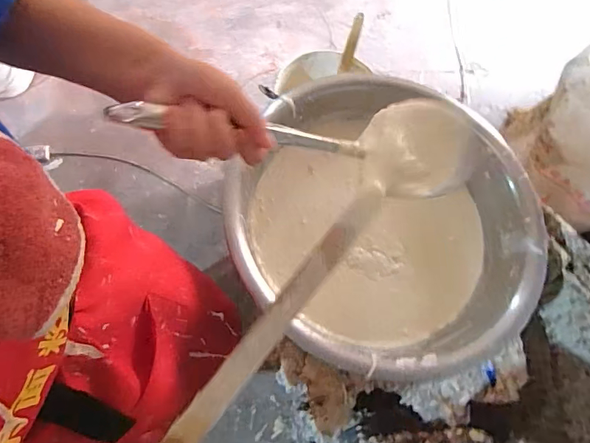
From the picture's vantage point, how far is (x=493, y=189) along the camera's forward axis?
0.822 metres

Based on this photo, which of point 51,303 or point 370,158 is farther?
point 370,158

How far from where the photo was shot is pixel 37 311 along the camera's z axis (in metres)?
0.219

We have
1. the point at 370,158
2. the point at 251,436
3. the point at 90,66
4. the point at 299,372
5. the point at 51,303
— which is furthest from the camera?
the point at 251,436

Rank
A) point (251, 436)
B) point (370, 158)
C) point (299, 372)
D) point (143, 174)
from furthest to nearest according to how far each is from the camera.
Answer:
point (143, 174) > point (251, 436) > point (299, 372) > point (370, 158)

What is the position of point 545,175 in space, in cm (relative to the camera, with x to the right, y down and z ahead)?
(59.1, -11.8, 112.1)

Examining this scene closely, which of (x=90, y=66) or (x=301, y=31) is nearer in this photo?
(x=90, y=66)

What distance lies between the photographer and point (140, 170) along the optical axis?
1.502 m

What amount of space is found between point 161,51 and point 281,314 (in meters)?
0.244

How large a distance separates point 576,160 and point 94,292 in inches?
41.93

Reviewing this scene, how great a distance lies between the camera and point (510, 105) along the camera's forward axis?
177.5 centimetres

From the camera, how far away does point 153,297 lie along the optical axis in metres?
0.525

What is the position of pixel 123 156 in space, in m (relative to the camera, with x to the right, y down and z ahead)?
(-0.631, -0.237, 1.505)

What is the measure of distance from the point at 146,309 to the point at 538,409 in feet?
2.872

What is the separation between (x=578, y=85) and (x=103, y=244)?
3.422 ft

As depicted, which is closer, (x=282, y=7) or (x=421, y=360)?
(x=421, y=360)

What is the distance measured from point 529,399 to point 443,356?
1.557ft

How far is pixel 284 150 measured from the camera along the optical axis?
83.8 cm

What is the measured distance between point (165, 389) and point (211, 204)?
975 millimetres

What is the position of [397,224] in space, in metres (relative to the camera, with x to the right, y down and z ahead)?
(0.177, 0.000, 0.806)

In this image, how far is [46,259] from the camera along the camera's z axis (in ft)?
0.690

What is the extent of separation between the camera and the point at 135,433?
1.677 ft

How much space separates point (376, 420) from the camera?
3.284 feet
